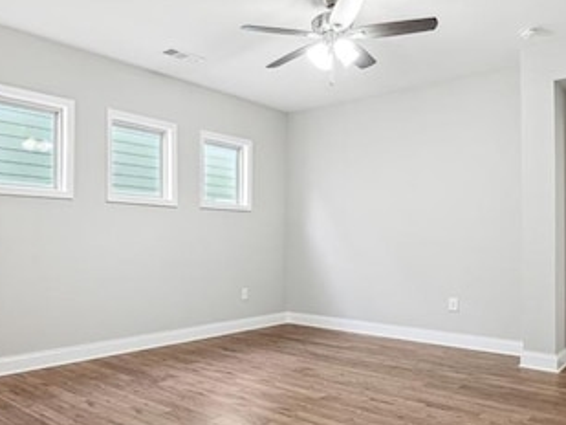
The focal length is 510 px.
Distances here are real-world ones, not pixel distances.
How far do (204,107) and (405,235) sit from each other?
267 cm

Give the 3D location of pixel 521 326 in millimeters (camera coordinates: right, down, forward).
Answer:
(2175, 1100, 5116)

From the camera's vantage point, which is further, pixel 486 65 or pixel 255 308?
pixel 255 308

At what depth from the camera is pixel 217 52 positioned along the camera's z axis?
467 cm

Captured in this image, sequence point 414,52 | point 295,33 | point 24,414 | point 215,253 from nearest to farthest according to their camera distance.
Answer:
point 24,414 → point 295,33 → point 414,52 → point 215,253

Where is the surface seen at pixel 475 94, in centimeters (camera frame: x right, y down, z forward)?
(187, -116, 561)

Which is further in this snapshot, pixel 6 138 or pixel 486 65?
pixel 486 65

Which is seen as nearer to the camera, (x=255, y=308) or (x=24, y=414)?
(x=24, y=414)

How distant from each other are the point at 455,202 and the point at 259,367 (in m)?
2.76

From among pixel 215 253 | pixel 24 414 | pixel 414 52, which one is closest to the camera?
pixel 24 414

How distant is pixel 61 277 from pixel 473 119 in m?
4.33

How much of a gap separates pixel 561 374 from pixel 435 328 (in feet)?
4.46

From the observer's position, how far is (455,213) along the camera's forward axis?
5.67 meters

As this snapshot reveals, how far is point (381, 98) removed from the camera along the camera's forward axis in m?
6.23

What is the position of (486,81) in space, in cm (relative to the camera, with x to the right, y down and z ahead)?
(195, -127, 555)

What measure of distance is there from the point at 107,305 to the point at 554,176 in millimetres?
4080

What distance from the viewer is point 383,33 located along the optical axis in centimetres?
349

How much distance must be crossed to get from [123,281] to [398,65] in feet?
11.0

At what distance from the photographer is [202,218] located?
18.7 feet

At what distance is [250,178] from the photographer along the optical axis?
6.41m

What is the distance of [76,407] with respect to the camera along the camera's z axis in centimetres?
309

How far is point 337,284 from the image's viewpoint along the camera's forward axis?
6.40 m

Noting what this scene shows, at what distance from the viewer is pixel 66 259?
14.1 feet
